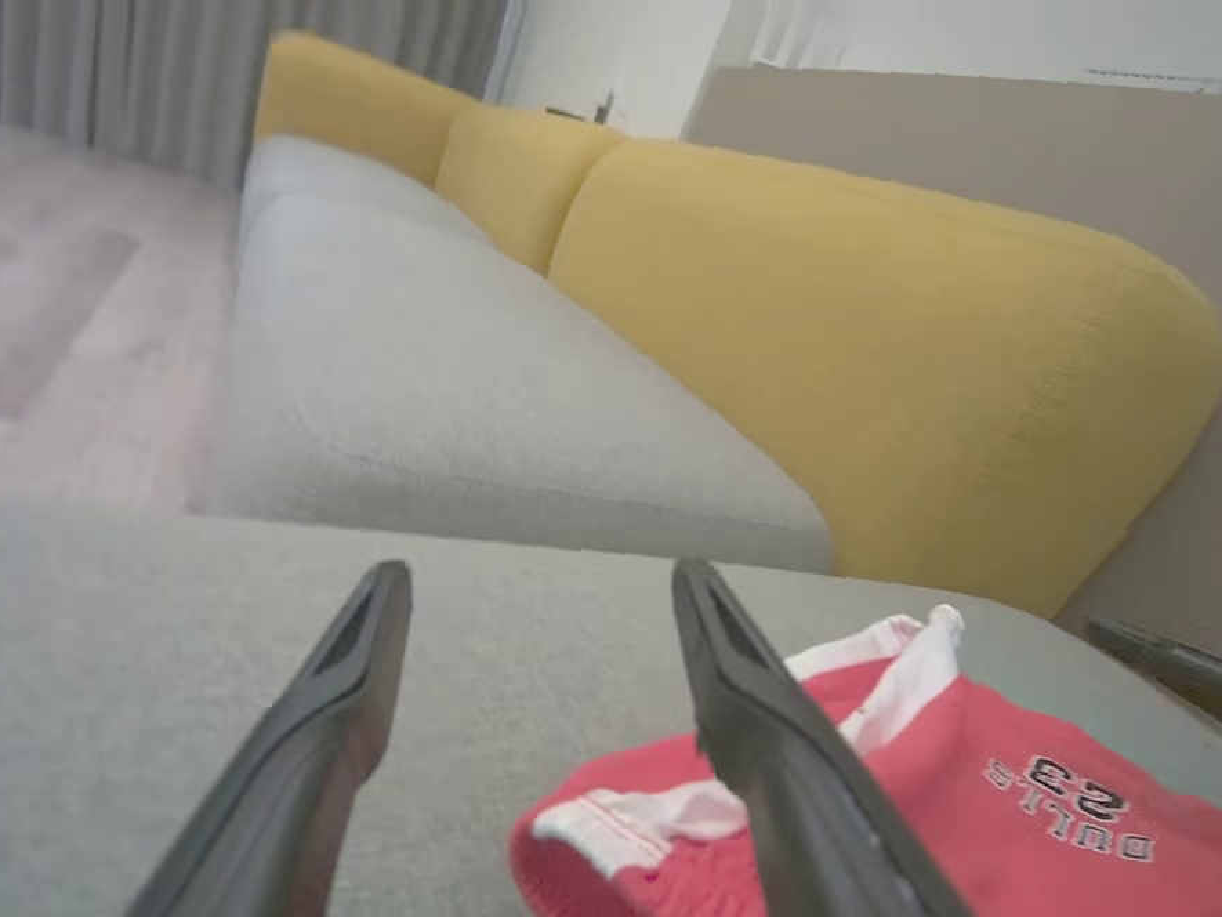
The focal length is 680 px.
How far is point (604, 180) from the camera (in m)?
1.345
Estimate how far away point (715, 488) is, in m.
0.606
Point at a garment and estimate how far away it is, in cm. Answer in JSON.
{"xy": [1117, 888], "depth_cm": 21.4}
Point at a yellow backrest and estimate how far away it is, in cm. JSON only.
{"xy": [945, 347], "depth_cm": 66.1}
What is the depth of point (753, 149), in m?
1.433
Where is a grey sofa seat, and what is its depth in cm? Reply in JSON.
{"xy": [442, 409], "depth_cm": 52.2}
